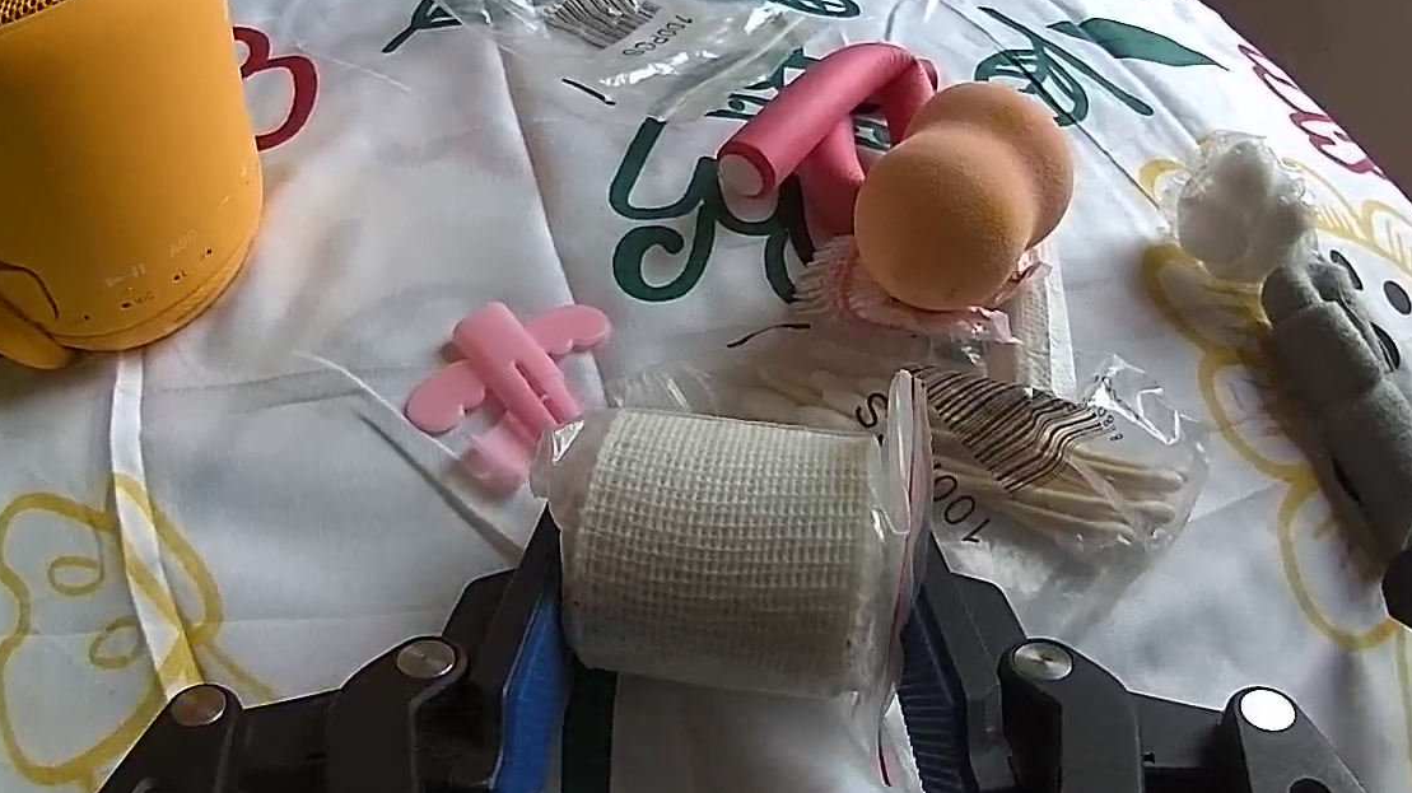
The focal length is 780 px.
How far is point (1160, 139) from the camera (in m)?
0.248
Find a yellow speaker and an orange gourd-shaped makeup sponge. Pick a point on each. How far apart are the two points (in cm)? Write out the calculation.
Yellow speaker: at (150, 175), depth ~ 11.3 cm
Orange gourd-shaped makeup sponge: at (978, 186), depth ~ 13.5 cm
Gap across the image ~ 15.0 cm
Depth gap = 13.5 - 11.3 = 2.2 cm
Distance = sqrt(gap across the image**2 + depth gap**2) = sqrt(15.0**2 + 2.2**2) = 15.2 cm
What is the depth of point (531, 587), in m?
0.090
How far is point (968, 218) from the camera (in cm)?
13.4
